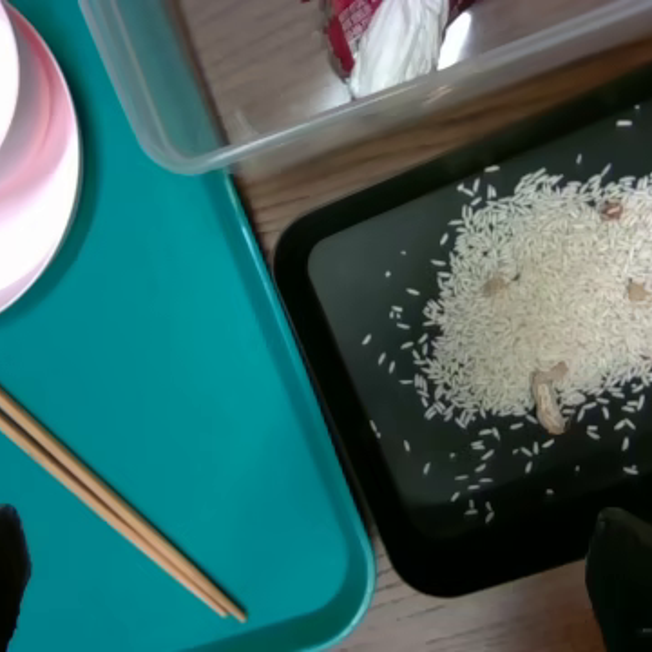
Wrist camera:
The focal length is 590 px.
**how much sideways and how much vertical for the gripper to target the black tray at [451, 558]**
2.9 inches to the right, 6.2 inches down

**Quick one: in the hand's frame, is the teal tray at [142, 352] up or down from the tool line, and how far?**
3.0 inches down

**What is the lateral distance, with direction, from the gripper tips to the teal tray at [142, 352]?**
3.5 inches to the left

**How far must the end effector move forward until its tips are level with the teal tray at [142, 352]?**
roughly 8.4 inches

